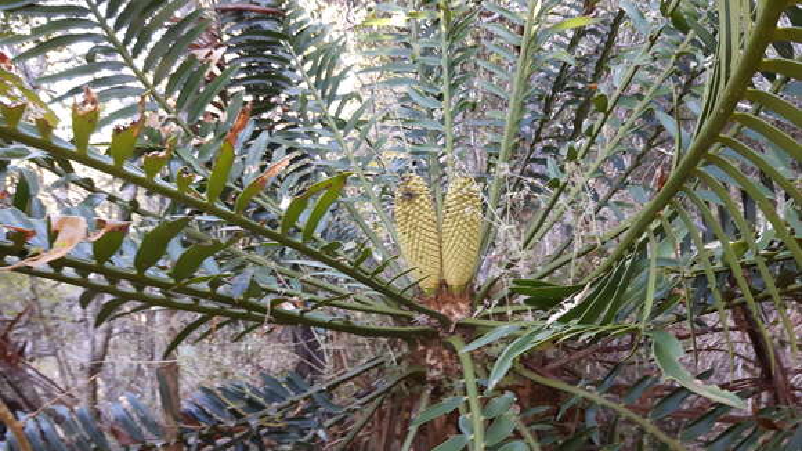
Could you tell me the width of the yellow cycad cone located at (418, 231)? roughly 0.11 metres
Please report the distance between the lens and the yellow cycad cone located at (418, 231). roughly 2.89 metres
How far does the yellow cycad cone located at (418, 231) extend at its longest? roughly 0.31 metres
